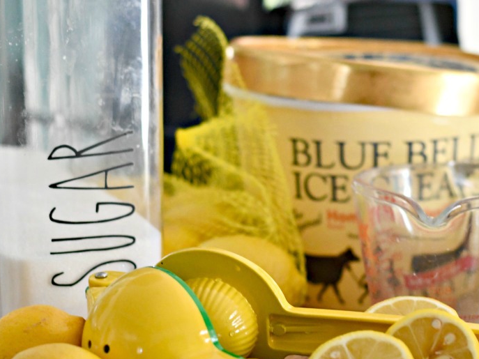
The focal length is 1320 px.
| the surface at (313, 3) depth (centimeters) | 98.1 |
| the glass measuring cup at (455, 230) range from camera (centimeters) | 74.6 |
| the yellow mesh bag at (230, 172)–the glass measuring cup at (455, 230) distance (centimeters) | 17.6 |
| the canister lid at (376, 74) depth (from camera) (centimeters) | 78.1 |
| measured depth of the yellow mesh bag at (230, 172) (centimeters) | 85.1 |
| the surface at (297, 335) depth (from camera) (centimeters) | 65.7 |
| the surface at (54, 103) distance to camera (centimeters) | 68.5 |
